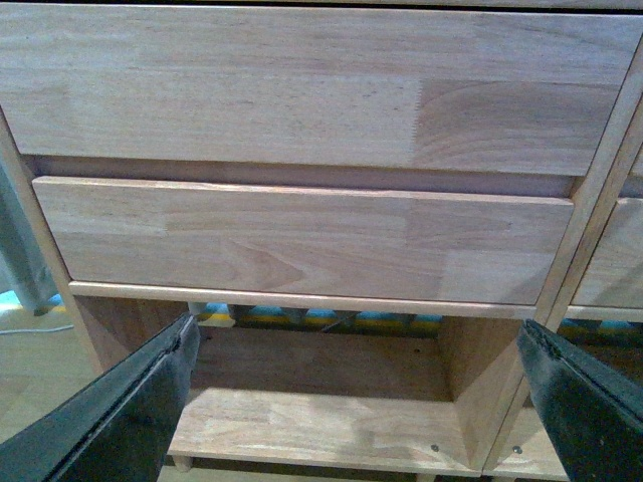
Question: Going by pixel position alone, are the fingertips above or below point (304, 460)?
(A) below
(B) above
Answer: B

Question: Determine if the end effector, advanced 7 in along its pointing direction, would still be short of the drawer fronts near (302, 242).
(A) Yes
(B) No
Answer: A

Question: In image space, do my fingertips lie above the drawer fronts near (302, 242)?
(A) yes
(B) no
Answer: B

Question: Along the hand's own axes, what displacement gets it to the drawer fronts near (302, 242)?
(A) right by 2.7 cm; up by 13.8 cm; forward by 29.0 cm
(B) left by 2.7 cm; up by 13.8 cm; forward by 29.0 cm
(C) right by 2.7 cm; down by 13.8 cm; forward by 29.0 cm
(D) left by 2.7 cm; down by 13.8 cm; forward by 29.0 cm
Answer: D

